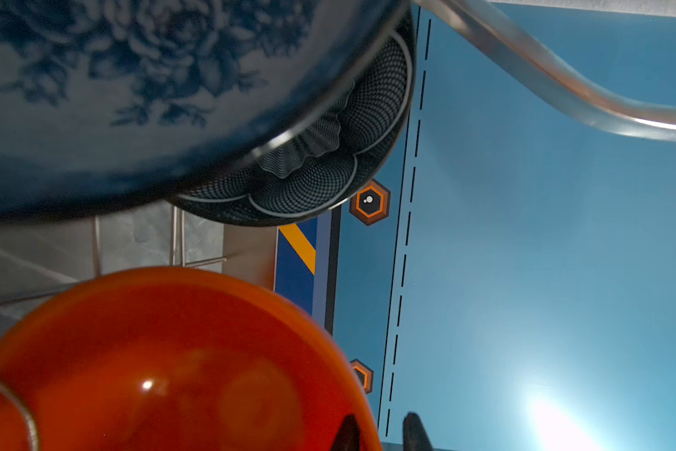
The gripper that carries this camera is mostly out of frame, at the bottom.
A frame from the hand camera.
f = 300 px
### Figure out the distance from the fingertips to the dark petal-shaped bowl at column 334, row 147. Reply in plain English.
The separation between the fingertips and the dark petal-shaped bowl at column 334, row 147 measures 11.4 cm.

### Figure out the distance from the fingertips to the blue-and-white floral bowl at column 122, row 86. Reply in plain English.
The separation between the fingertips and the blue-and-white floral bowl at column 122, row 86 measures 10.9 cm.

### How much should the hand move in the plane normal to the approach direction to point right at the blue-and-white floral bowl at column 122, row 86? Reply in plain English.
In gripper coordinates, pointing the fingers straight at the blue-and-white floral bowl at column 122, row 86 calls for a shift of 6.1 cm to the left and 8.9 cm up.

